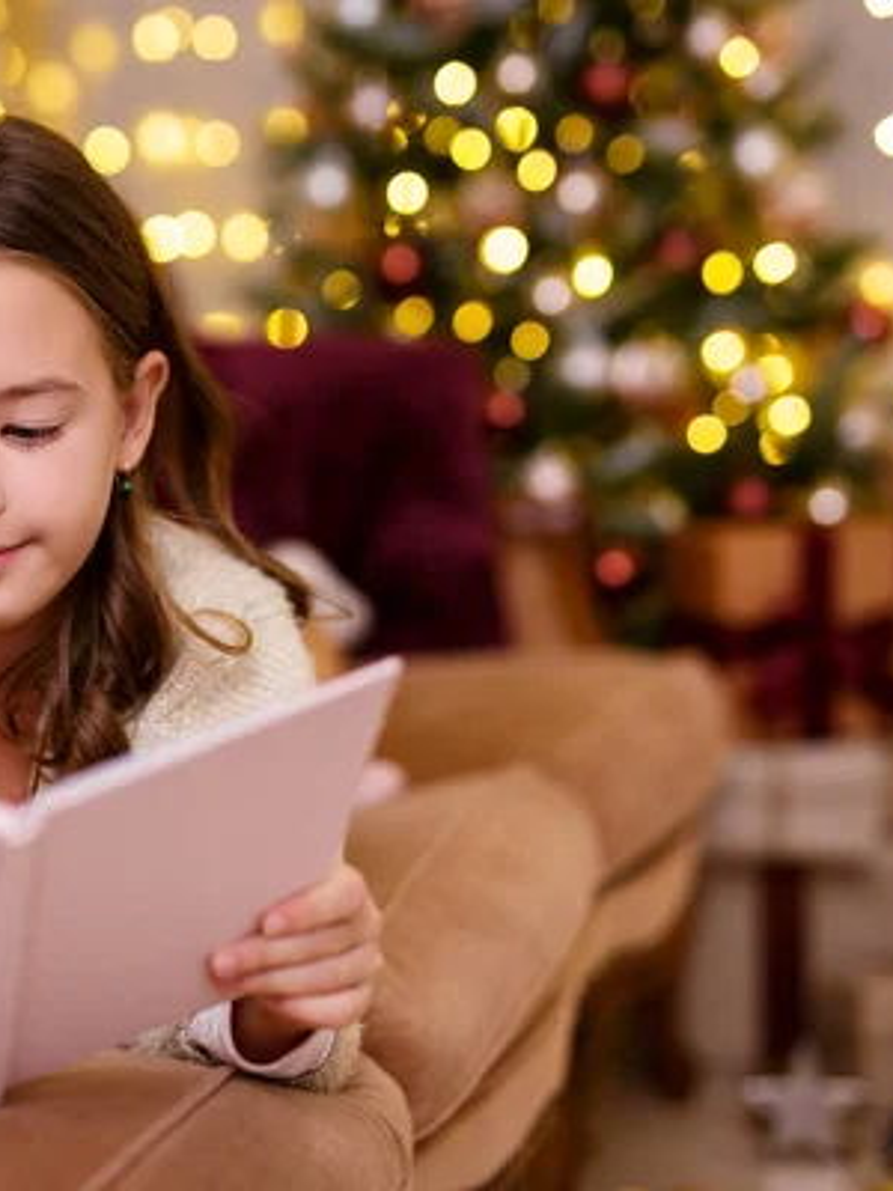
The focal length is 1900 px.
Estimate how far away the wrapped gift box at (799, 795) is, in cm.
301.0
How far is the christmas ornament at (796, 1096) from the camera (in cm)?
263.3
